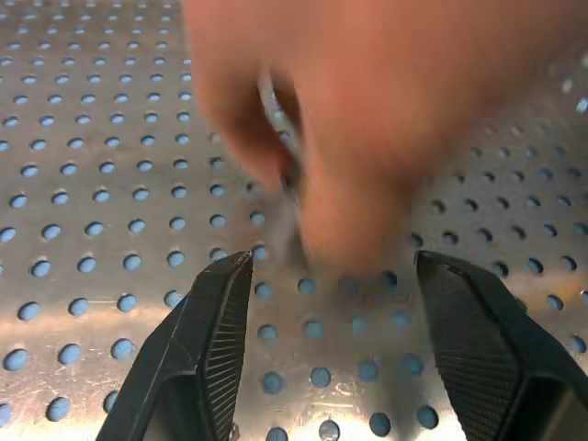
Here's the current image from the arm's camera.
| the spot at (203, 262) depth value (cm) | 14.9 |
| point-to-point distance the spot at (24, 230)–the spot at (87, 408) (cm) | 8.1 |
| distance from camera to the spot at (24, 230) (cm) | 15.1 |
